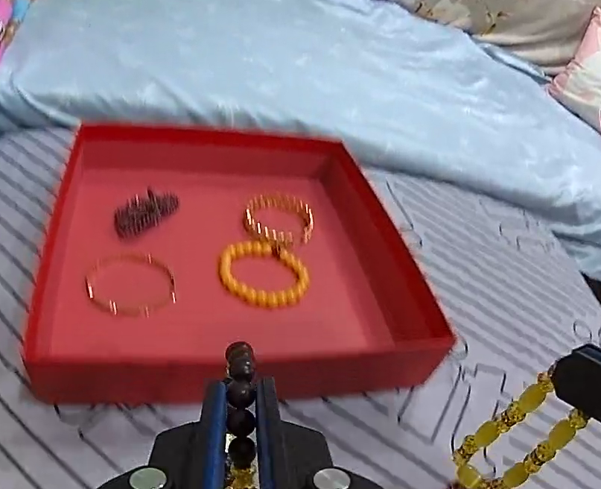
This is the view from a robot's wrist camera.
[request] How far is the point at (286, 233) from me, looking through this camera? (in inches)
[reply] Roughly 14.6 in from the viewpoint.
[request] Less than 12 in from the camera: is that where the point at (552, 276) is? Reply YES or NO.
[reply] NO
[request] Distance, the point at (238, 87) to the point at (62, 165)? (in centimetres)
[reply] Just about 21.7 cm.
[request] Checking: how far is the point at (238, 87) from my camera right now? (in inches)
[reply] Roughly 19.5 in from the viewpoint.
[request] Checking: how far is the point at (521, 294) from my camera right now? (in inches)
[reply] Around 15.8 in.
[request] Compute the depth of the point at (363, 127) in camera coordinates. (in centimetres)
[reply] Looks like 50.1 cm.
